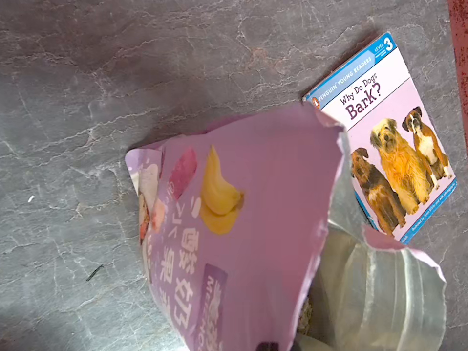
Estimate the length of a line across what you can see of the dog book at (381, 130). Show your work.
Real size ≈ 22.7 cm
Edges: (345, 62), (428, 218)
Size in pixels = √((428 - 345)² + (218 - 62)²) = 177 px
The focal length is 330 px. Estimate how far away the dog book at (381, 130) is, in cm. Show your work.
Depth = focal length · real size / size in pixels = 330 · 22.7 / 177 = 42.3 cm
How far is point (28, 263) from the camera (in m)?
0.244
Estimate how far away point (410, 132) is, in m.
0.435
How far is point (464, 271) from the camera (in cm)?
50.2
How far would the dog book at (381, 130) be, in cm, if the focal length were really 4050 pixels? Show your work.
Depth = focal length · real size / size in pixels = 4050 · 22.7 / 177 = 519.4 cm
